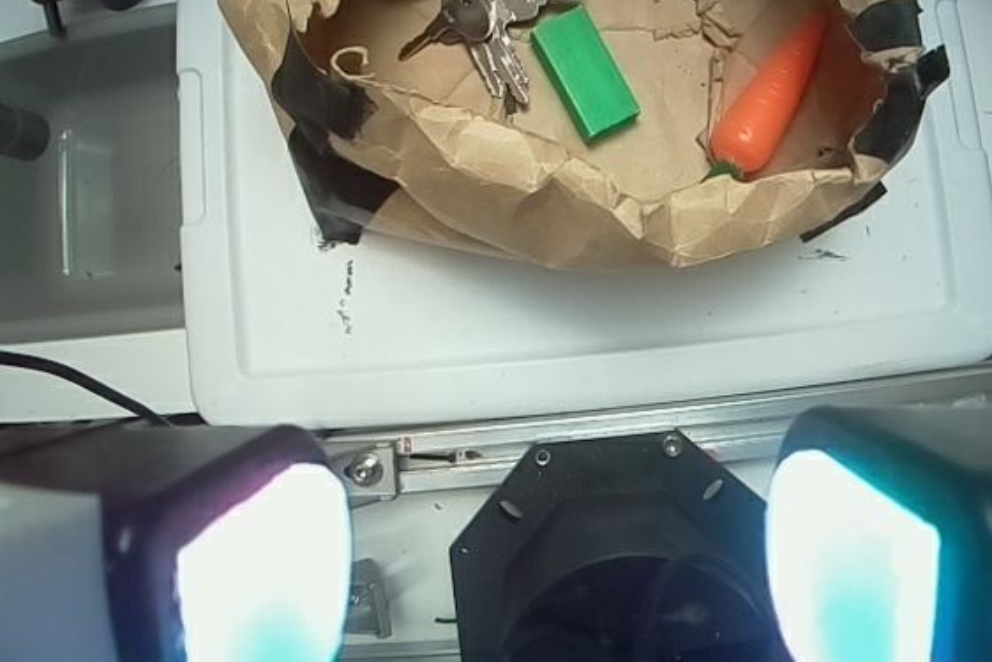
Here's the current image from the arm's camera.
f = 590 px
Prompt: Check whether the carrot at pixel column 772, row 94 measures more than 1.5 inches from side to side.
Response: No

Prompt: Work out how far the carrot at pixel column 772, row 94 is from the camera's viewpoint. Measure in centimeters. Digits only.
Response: 27.3

